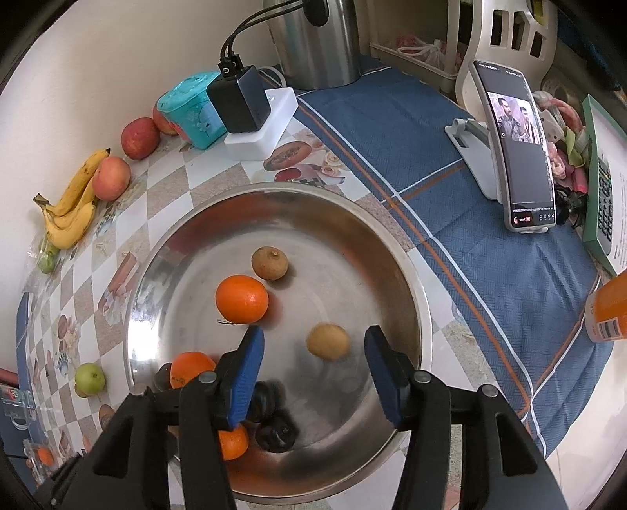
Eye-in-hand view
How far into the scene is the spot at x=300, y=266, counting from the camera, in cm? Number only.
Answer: 18.4
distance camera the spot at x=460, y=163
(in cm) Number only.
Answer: 19.6
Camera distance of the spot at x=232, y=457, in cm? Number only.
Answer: 11.6
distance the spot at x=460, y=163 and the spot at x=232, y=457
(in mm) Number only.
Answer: 321
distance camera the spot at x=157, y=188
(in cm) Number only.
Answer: 25.6
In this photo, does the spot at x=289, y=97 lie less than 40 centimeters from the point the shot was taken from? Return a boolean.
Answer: True
